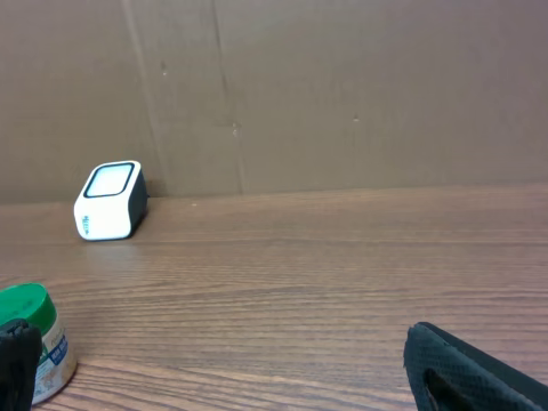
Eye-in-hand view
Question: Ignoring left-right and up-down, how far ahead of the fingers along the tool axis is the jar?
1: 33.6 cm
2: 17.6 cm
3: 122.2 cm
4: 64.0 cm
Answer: 2: 17.6 cm

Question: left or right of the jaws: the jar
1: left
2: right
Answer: 1: left

